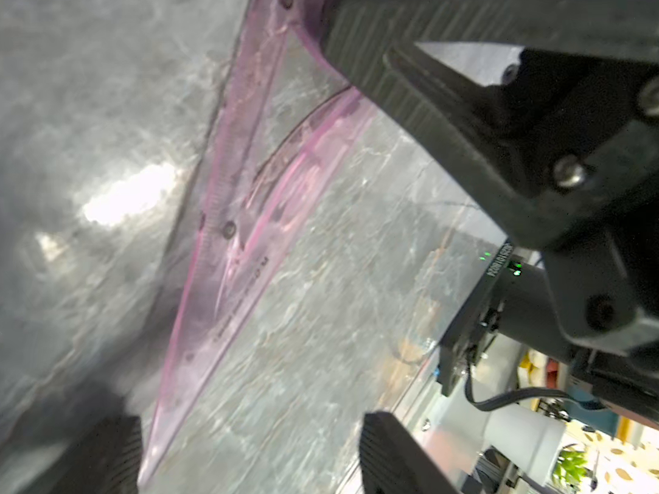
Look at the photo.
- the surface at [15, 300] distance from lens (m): 0.061
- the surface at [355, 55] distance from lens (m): 0.086
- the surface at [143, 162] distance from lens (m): 0.072
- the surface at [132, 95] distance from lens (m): 0.065
